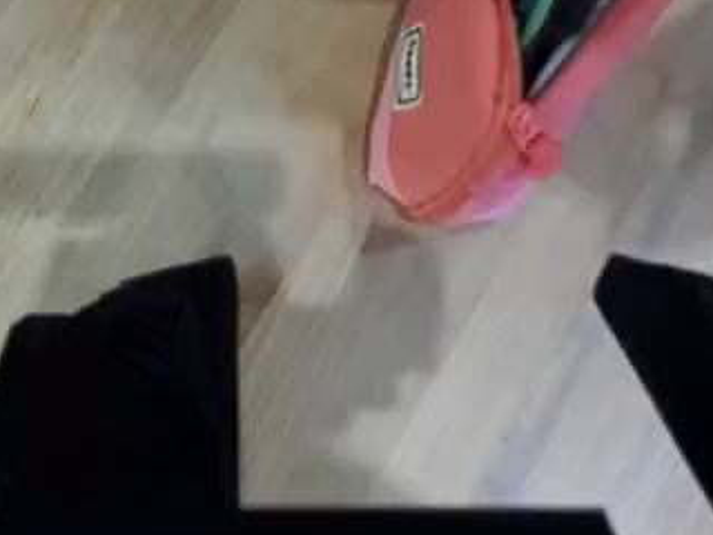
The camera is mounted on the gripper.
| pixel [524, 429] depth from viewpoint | 43.4cm |
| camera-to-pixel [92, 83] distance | 37.2cm |
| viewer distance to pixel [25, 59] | 36.3cm |
